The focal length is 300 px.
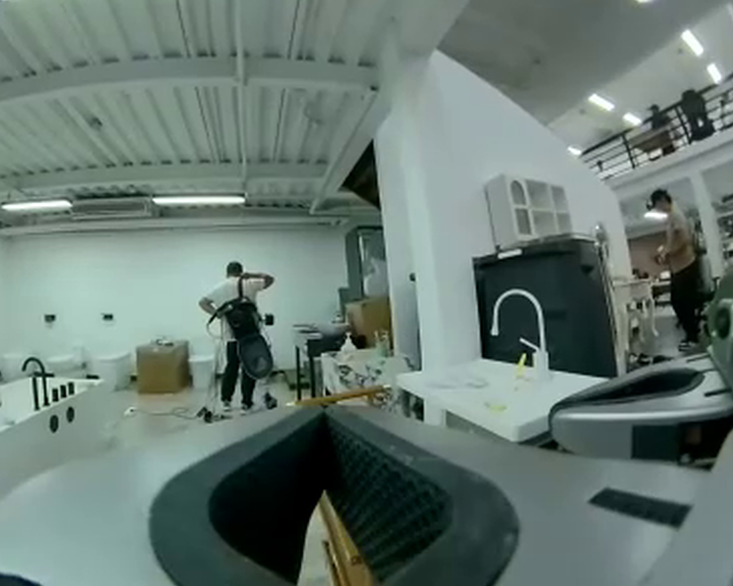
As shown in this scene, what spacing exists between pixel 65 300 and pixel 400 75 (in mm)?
5380

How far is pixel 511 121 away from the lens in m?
2.993

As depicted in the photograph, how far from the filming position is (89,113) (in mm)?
1672

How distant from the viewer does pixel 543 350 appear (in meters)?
1.053

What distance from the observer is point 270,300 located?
4.572m

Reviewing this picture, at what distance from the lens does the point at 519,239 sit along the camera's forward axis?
258.4 centimetres

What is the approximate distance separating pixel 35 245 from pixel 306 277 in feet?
15.258

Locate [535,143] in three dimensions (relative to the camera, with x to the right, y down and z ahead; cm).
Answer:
(198.6, -165.2, 308.6)

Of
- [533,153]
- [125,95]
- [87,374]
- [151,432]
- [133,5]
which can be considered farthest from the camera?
[87,374]

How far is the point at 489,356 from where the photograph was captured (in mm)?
1576

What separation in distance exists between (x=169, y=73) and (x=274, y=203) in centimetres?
306.1

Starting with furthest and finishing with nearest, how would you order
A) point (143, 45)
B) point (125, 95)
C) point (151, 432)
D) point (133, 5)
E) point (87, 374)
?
point (87, 374) → point (151, 432) → point (125, 95) → point (143, 45) → point (133, 5)

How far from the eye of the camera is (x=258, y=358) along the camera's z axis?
2691 millimetres

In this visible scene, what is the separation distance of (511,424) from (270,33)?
2352 mm

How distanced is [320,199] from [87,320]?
406.1 cm

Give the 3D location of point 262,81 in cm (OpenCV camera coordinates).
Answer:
(-67.6, -145.1, 168.9)

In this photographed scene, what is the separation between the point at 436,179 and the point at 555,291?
0.786m

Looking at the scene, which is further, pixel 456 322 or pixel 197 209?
pixel 197 209

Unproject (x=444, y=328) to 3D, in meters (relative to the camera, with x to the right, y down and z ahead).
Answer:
(0.379, 0.171, 1.474)

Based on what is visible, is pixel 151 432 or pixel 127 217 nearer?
pixel 151 432

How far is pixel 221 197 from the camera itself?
3.336 meters

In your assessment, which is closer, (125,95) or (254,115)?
(125,95)

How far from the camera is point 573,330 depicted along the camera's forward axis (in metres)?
1.194
